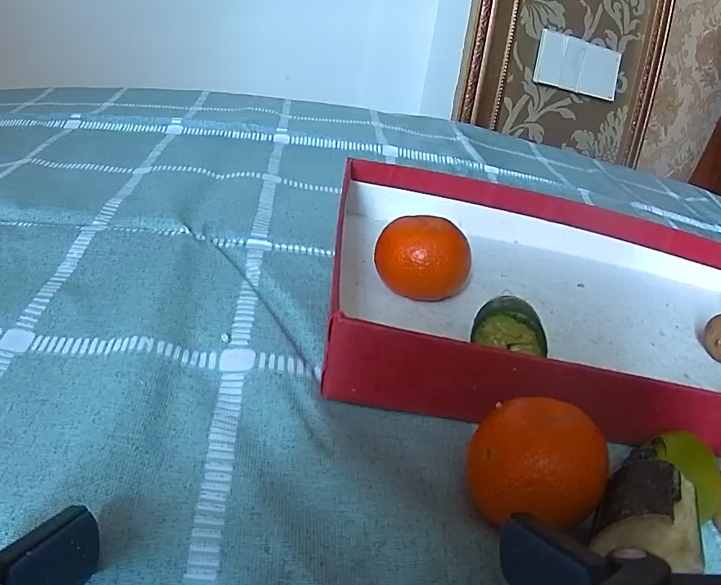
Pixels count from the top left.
Seen from the camera, the green grape located at (691, 461) lies at a depth of 17 centimeters.
From the lens, the teal checked cover located at (31, 342) is about 21 centimeters away.
The distance between the lens and the surface at (276, 582) is 14 centimeters.
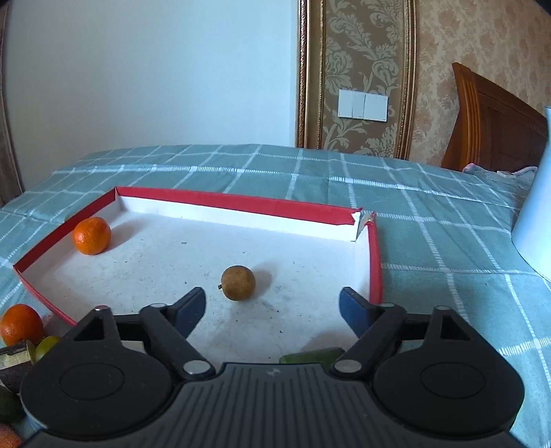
Seen from the camera, the box located at (241, 202) lies at a depth of 27 centimeters.
From the lens, the orange located at (91, 235) is about 21 centimeters away.
The distance between the lens and the longan located at (237, 282) is 18 centimeters.
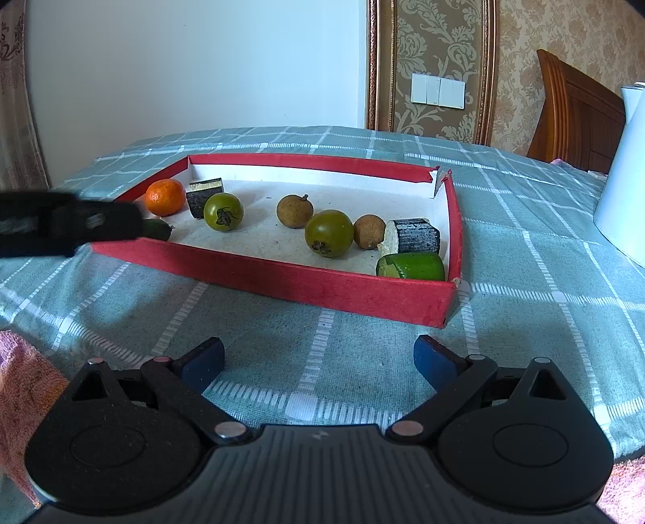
Seen from the camera, the shallow red tray located at (282, 277) lies at a depth of 17 centimeters.
From the lens, the surface at (300, 18) is about 64 centimeters away.
The distance between the lens and the surface at (248, 475) is 4 centimeters.
